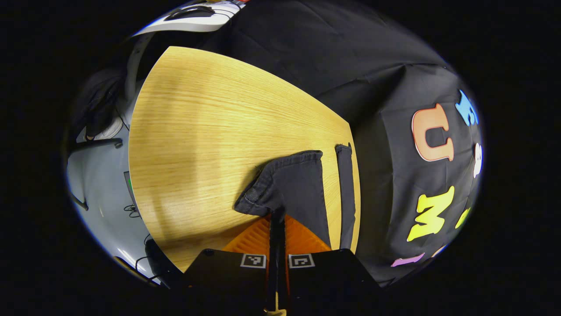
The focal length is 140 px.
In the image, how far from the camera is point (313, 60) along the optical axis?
1.602 ft

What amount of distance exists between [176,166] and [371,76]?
828 millimetres

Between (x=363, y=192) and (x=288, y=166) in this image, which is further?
(x=363, y=192)

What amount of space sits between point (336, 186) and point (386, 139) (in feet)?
1.460

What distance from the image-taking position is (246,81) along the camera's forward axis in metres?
0.159

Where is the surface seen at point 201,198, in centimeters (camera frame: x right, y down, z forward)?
(-6.7, 3.6, 10.4)

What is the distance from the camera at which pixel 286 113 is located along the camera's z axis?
0.218 m

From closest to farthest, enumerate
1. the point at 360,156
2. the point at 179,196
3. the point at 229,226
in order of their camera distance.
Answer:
1. the point at 179,196
2. the point at 229,226
3. the point at 360,156

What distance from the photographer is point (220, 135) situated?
12.6cm

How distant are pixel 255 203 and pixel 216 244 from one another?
64 mm

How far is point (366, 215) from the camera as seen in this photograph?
63.7cm

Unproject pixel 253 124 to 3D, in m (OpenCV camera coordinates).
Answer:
(-0.031, -0.050, 0.160)

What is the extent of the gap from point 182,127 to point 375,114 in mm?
751

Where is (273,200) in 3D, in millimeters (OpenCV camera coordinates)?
(-7, 52, 158)

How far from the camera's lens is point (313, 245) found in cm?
8.8

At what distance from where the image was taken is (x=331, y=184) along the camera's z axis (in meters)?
0.321

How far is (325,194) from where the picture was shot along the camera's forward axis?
286 mm

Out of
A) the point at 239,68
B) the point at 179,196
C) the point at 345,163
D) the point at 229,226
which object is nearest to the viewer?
the point at 179,196

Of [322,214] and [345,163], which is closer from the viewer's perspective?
[322,214]

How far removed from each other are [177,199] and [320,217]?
23.5 cm

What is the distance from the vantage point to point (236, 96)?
0.476 feet

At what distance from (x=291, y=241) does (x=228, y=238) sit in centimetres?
6.4

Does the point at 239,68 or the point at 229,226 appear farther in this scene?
the point at 239,68
